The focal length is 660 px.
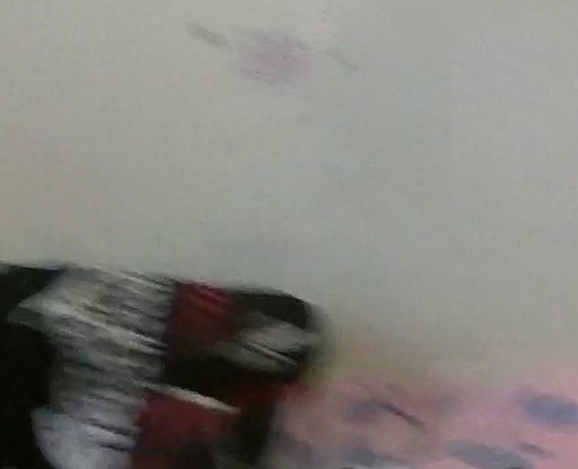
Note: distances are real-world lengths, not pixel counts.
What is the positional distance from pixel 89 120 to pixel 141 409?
8.42 inches

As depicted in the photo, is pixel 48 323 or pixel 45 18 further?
pixel 45 18

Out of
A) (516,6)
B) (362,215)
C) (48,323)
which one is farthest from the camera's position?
(362,215)

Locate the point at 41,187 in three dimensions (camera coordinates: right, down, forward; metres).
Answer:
(-0.168, -0.035, 0.422)

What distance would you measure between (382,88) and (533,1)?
4.29 inches

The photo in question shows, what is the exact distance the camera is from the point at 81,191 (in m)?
0.421

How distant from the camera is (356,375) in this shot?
0.446 meters

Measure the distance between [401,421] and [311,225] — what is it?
137 mm

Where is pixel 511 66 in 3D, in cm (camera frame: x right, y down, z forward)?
(13.2, -10.8, 38.1)

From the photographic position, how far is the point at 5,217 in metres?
0.429

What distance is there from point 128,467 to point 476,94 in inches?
11.41

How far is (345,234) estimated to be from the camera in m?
0.422

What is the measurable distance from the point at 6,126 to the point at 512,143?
0.331 metres

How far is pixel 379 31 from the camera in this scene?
382 mm

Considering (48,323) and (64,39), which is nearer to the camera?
(48,323)

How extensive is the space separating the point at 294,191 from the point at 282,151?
2.7cm

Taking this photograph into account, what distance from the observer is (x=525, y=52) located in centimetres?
37.9

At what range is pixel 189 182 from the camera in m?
0.416

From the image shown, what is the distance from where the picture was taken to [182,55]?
393mm

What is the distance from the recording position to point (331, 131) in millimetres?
402

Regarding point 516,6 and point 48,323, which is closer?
point 48,323

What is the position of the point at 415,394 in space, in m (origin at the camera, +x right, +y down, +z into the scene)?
(0.084, 0.107, 0.425)

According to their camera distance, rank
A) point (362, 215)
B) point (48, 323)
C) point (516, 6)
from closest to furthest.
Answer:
point (48, 323) < point (516, 6) < point (362, 215)
